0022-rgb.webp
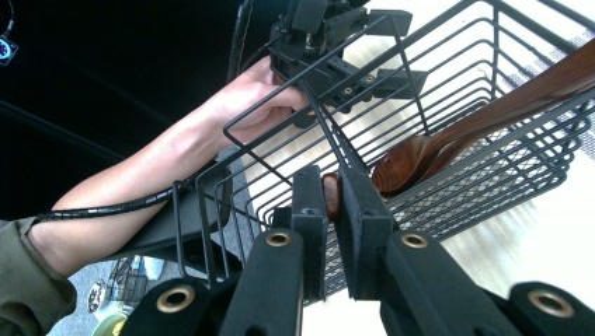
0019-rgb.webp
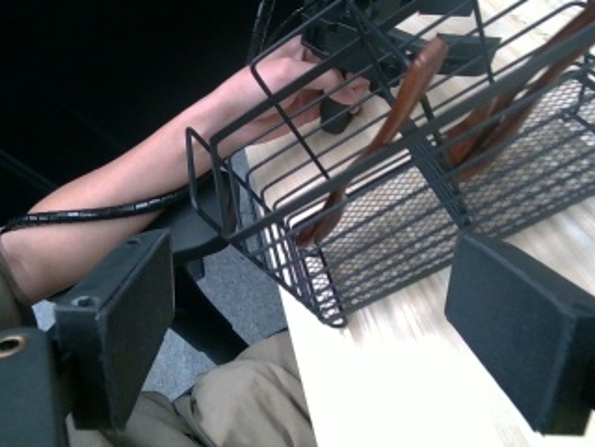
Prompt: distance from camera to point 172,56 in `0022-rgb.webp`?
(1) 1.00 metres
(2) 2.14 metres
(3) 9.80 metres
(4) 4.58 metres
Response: (1) 1.00 metres

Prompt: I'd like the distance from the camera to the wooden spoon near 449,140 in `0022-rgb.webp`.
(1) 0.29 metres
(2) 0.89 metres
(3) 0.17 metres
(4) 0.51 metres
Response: (3) 0.17 metres

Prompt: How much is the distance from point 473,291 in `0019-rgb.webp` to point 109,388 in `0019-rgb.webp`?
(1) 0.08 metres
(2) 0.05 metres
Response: (1) 0.08 metres

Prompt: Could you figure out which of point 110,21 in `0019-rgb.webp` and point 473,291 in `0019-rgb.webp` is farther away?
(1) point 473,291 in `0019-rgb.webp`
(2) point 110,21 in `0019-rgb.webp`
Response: (2) point 110,21 in `0019-rgb.webp`

